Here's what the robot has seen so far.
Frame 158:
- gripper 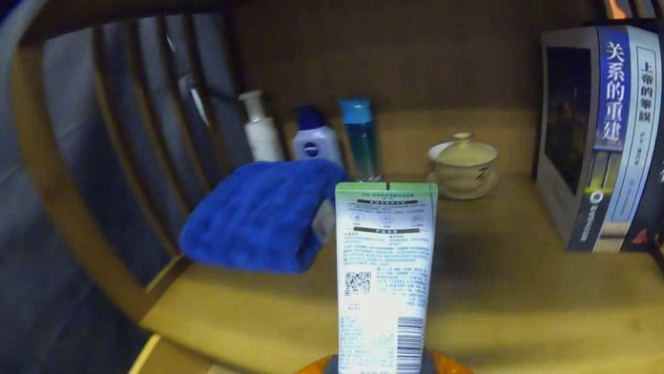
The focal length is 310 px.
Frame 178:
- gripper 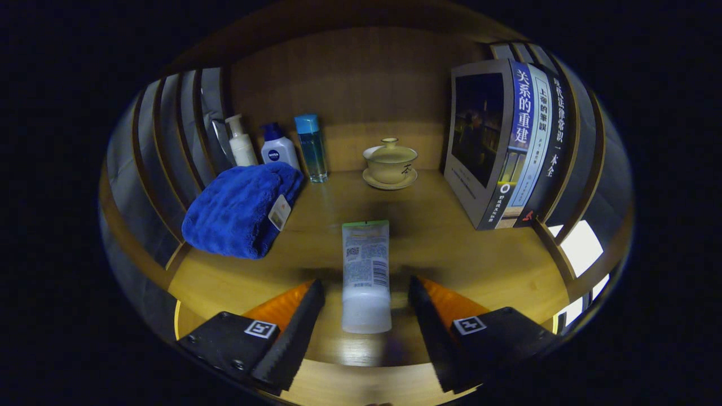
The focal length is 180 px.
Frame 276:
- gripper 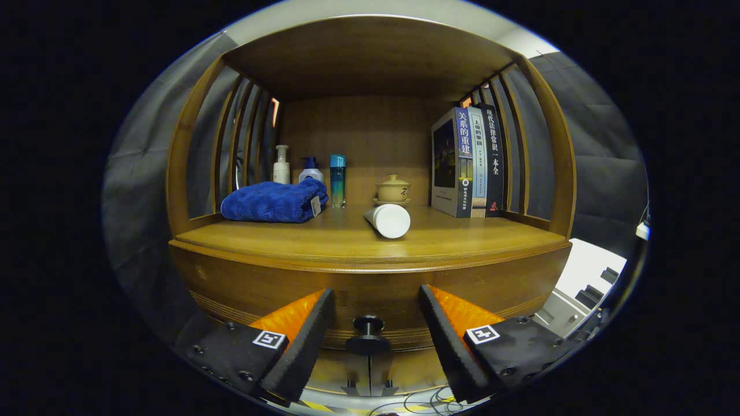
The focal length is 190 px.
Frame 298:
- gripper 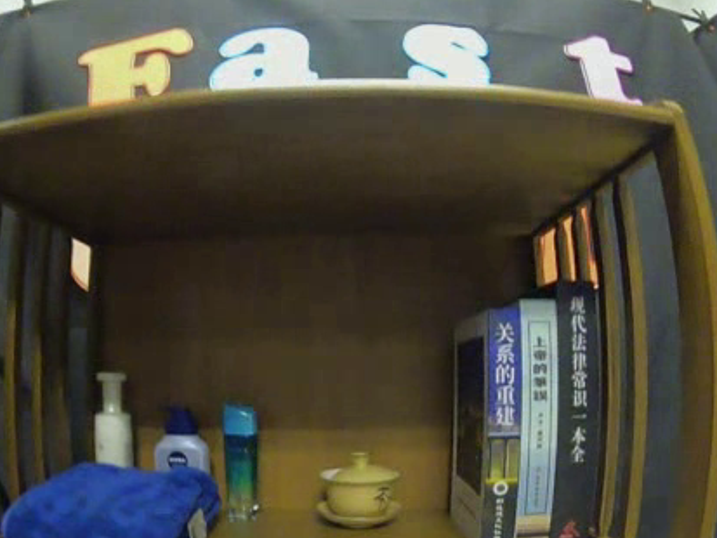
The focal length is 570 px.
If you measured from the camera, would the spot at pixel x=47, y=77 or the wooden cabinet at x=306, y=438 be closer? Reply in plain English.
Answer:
That would be the wooden cabinet at x=306, y=438.
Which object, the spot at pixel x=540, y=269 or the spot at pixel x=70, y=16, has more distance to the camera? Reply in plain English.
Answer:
The spot at pixel x=70, y=16 is the more distant one.
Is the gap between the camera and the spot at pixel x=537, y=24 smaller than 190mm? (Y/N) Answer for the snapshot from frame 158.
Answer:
N
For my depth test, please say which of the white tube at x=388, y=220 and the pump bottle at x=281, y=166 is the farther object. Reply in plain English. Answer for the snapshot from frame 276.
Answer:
The pump bottle is further away.
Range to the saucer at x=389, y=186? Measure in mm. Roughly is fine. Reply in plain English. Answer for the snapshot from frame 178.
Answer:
Depth: 275mm.
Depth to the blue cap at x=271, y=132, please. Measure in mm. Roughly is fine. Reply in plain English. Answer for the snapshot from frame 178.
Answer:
The blue cap at x=271, y=132 sits about 273mm away.
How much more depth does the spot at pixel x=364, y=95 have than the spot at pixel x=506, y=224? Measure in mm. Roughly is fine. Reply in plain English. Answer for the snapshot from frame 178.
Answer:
The spot at pixel x=364, y=95 is farther by 66mm.
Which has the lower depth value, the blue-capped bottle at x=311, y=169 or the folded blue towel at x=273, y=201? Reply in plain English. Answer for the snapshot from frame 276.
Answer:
I'd say the folded blue towel.
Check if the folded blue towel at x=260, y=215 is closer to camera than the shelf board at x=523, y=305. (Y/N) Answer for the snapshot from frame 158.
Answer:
N
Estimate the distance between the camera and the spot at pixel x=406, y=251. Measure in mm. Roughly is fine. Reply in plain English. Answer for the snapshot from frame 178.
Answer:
The depth is 179mm.
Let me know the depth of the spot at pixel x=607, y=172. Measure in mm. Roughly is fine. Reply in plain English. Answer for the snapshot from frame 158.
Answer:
The depth is 171mm.
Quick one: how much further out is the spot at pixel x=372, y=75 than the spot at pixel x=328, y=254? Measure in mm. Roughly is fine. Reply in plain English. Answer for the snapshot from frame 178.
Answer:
Around 37mm, I think.
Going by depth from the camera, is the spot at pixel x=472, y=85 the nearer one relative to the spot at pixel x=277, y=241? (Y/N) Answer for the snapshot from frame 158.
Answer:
N
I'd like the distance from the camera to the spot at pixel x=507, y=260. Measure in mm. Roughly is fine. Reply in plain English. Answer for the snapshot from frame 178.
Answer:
I'd estimate 150mm.
